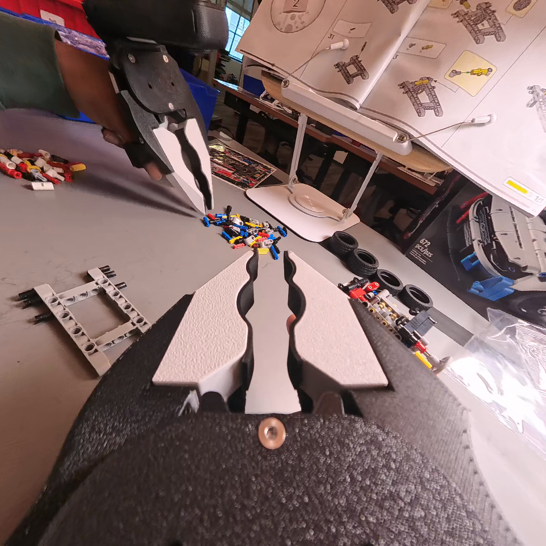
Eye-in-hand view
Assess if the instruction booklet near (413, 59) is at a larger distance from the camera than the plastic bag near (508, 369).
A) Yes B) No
A
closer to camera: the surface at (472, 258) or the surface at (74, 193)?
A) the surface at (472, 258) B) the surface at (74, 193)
B
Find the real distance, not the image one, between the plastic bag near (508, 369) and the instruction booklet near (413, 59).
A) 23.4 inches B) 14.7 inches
B
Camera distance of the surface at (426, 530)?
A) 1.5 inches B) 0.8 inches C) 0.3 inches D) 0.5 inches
A
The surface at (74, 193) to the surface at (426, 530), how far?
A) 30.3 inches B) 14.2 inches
B
